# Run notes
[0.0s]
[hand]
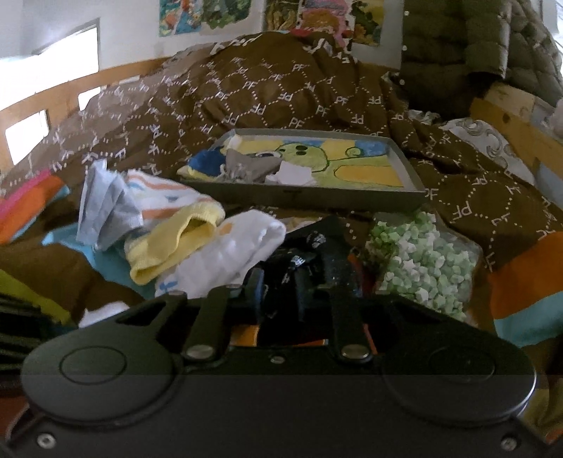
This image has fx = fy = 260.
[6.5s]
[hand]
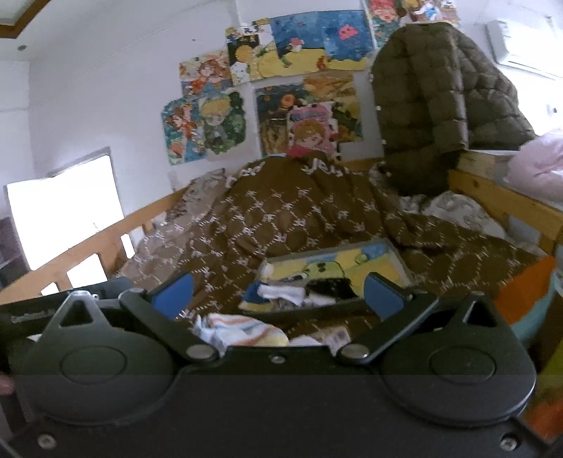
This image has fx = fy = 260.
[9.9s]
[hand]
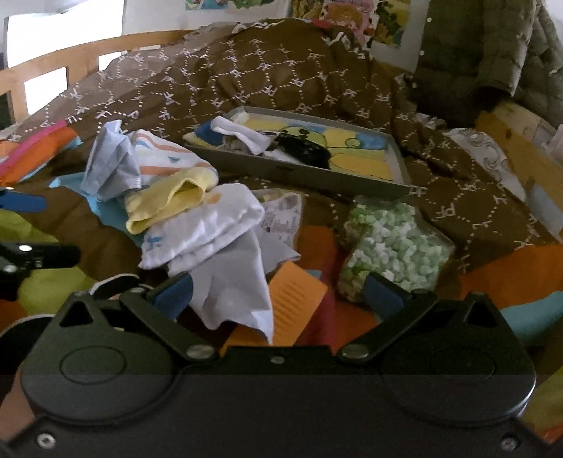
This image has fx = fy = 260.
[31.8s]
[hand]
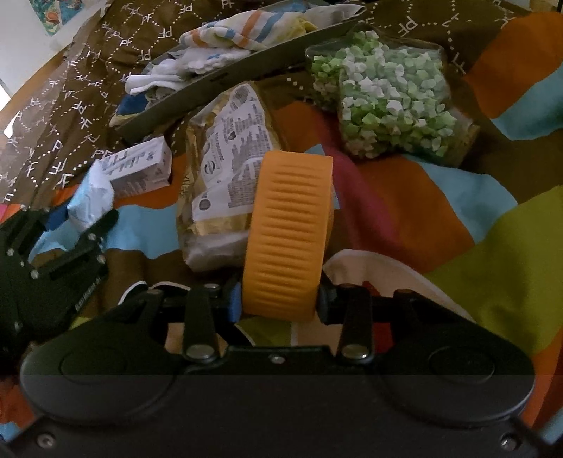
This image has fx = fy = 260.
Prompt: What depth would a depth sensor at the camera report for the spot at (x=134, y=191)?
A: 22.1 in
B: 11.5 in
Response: B

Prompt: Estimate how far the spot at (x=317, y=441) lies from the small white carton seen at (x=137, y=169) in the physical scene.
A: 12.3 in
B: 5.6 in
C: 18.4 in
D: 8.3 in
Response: A

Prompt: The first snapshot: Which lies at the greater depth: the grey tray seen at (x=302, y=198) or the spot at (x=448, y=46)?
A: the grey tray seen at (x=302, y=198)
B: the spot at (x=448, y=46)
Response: B

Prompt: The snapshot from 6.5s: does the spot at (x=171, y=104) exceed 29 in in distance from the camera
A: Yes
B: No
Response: A

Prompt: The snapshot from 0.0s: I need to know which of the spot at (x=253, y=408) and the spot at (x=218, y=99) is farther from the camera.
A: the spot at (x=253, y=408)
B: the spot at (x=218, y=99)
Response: B

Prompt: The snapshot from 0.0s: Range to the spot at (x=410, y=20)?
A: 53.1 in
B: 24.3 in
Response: B

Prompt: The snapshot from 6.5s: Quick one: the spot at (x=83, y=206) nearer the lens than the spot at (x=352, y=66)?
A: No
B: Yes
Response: A

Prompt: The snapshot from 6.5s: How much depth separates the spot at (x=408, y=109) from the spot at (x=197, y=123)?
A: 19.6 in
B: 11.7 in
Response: A

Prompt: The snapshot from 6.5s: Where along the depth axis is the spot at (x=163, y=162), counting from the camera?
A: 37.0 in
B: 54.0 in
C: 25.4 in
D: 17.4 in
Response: B

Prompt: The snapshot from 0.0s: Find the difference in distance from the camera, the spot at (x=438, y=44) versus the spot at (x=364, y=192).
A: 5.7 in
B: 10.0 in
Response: B

